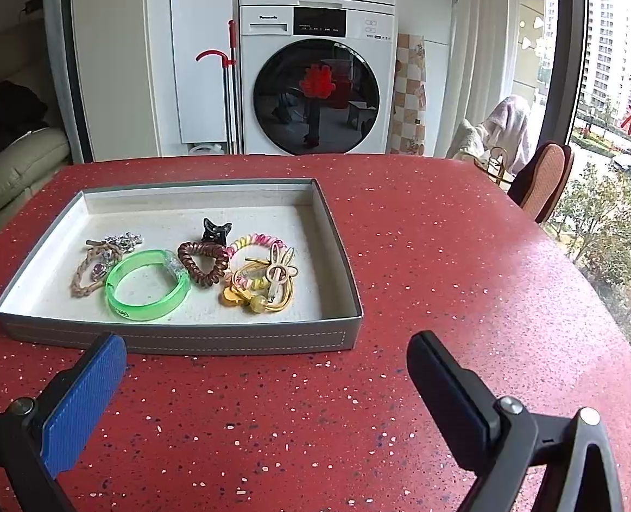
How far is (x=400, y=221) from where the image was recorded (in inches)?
15.29

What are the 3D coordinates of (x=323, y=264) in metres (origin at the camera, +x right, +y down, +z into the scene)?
(0.007, 0.008, 0.307)

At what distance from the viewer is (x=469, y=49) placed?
95.3 centimetres

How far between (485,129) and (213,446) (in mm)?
978

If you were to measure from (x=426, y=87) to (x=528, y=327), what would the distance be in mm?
1392

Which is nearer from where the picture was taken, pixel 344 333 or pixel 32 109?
pixel 344 333

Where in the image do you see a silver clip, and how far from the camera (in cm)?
(98, 263), 27.8 cm

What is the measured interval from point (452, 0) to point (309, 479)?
1716 millimetres

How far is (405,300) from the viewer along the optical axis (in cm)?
28.4

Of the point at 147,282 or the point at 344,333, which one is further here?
the point at 147,282

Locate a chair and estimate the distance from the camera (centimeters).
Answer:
[543,179], 69.5 centimeters

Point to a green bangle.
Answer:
[147, 285]

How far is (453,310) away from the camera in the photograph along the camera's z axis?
278mm

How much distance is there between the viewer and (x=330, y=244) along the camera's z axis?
0.309m

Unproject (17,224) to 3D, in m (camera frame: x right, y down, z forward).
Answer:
(-0.407, -0.039, 0.324)

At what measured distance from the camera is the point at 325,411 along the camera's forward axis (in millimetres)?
199

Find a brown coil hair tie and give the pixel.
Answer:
(204, 263)

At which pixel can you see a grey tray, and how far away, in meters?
(188, 339), 0.206 meters

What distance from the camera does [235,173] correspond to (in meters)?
0.461

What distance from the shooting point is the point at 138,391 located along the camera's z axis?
19.0cm

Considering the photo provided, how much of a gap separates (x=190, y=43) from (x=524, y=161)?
1212 mm

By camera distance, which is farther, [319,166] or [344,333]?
[319,166]
